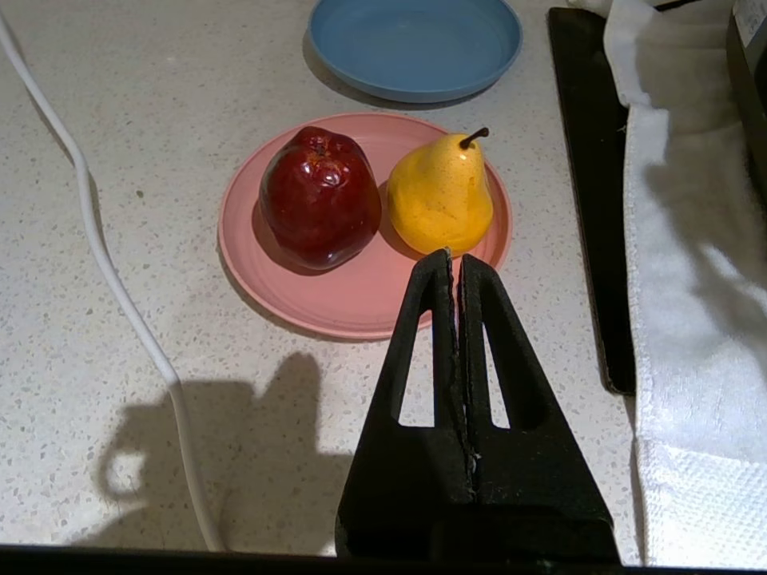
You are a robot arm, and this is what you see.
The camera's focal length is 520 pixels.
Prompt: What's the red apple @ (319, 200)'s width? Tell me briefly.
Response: Approximately 6.7 cm.

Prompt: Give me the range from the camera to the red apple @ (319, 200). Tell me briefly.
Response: Somewhere near 28.4 cm.

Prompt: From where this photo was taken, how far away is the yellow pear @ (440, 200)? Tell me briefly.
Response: Roughly 30.3 cm.

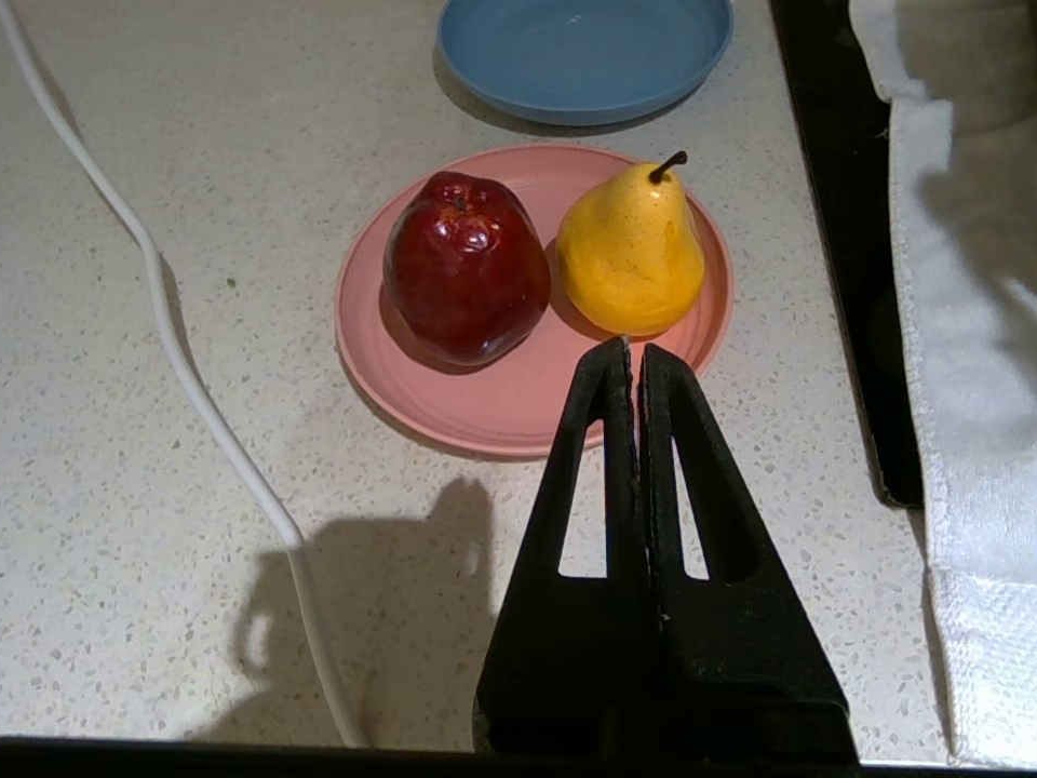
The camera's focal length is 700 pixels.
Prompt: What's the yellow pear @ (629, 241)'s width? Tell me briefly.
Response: Approximately 6.2 cm.

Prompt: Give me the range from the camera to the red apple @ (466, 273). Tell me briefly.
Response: Somewhere near 28.1 cm.

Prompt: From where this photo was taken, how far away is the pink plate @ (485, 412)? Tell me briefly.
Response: Roughly 32.6 cm.

